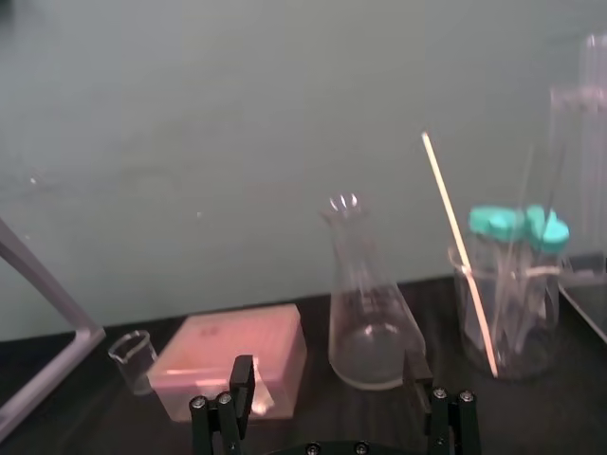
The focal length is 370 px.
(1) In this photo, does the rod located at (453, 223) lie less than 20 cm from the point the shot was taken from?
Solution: No.
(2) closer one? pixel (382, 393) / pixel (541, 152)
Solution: Pixel (382, 393).
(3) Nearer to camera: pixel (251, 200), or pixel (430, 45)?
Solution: Pixel (430, 45).
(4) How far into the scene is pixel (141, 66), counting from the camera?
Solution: 63.2 cm.
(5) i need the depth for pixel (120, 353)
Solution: 37.0 cm.
